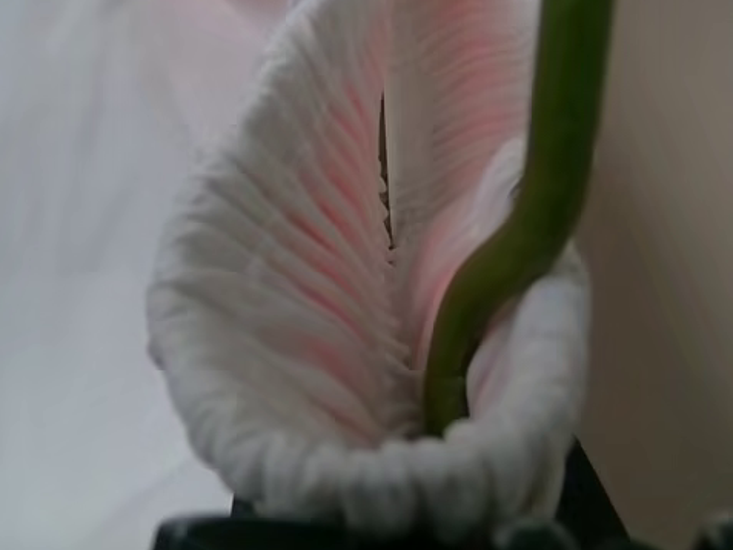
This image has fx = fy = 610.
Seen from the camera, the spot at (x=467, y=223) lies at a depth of 0.109 m.
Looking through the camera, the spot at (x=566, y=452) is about 0.077 m away.
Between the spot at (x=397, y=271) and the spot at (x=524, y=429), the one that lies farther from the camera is the spot at (x=397, y=271).
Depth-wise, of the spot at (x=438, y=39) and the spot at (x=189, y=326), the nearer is the spot at (x=189, y=326).
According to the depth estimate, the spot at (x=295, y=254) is 0.097 m from the camera.
